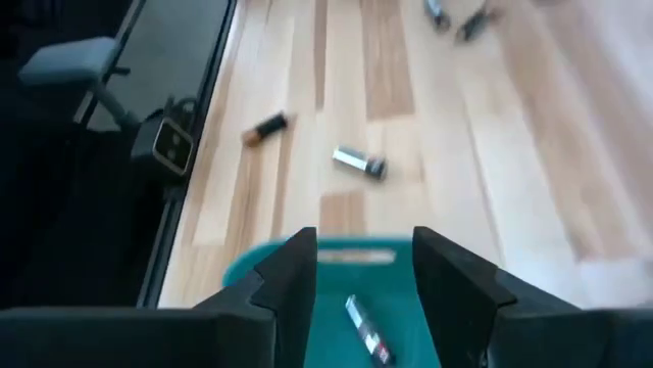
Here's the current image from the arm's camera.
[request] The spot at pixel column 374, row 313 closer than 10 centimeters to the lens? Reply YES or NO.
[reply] NO
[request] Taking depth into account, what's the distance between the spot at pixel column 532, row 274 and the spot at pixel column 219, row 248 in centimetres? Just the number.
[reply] 24.4
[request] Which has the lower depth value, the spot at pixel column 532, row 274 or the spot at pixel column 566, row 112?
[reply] spot at pixel column 532, row 274
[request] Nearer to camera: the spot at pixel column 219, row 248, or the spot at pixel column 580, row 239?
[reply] spot at pixel column 580, row 239
